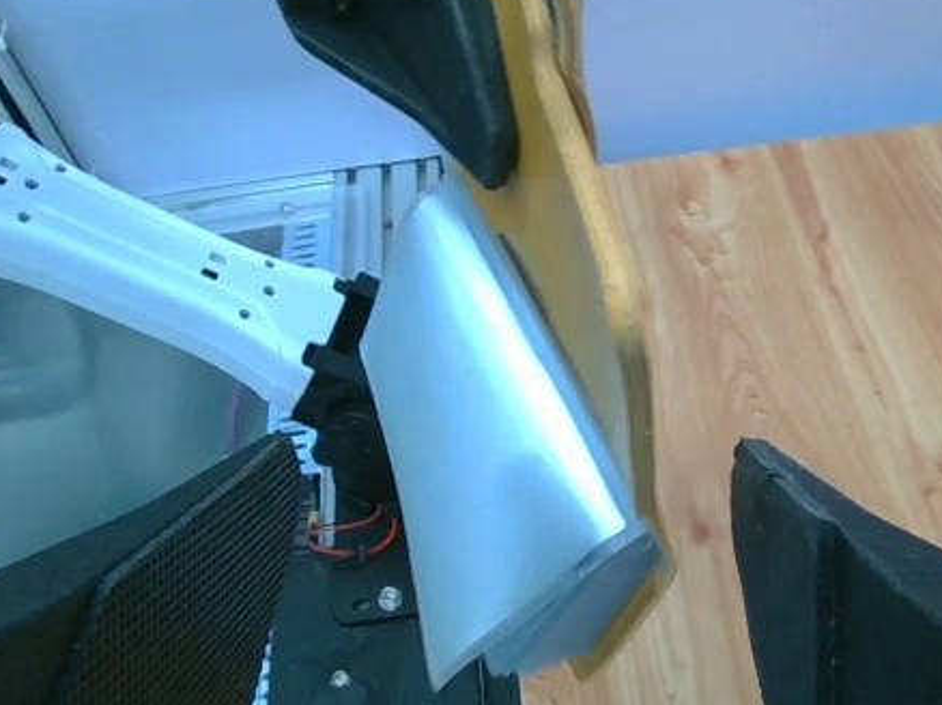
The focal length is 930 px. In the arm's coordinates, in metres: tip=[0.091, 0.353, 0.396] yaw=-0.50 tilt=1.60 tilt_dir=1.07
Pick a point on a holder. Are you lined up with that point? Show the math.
Holder: pixel (562, 89)
Where the gripper would land if lowered straight down: (524, 536)
Offset right in the picture ≈ 0.010 m
Offset up in the picture ≈ 0.038 m
Picture right, in the arm's axes = (cos(yaw), sin(yaw)) = (cos(-0.50), sin(-0.50)) = (0.878, -0.479)
Picture up, in the arm's axes = (-sin(yaw), cos(yaw)) = (0.479, 0.878)
Move = offset right * picture right + offset up * picture up = 0.010 * (0.878, -0.479) + 0.038 * (0.479, 0.878) = (0.027, 0.029) m
Target = tip + move = (0.091, 0.353) + (0.027, 0.029) = (0.118, 0.382) m
Distance to move = sqrt(0.027^2 + 0.029^2) = 0.040 m
Lined up (within 0.02 m)? 0.040 >= 0.02, so no
